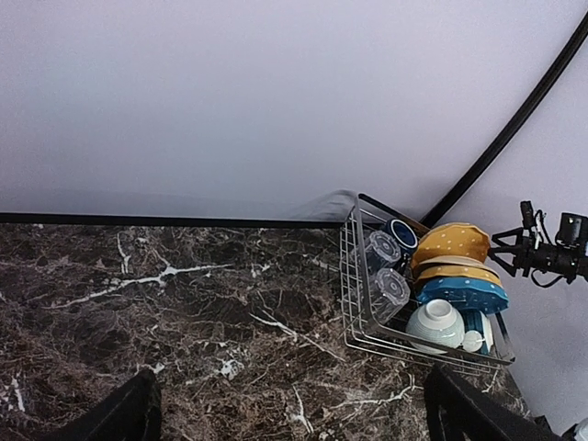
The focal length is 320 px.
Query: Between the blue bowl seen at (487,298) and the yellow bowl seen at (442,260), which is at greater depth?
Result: the yellow bowl
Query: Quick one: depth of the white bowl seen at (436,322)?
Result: 18.5 in
